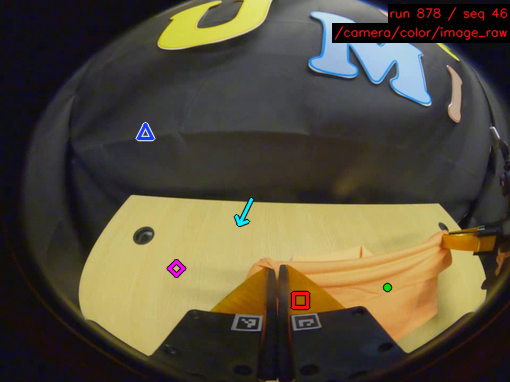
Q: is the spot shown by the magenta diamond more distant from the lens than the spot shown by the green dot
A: Yes.
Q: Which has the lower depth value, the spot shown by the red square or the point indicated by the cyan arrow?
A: Looking at the spot shown by the red square and the point indicated by the cyan arrow, the camera sits closer to the spot shown by the red square.
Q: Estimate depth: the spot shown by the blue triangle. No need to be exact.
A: The spot shown by the blue triangle has a depth from the camera of 368 millimetres.
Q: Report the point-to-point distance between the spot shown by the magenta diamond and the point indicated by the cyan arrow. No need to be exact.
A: Measured in 3D, the distance from the spot shown by the magenta diamond to the point indicated by the cyan arrow is 182 millimetres.
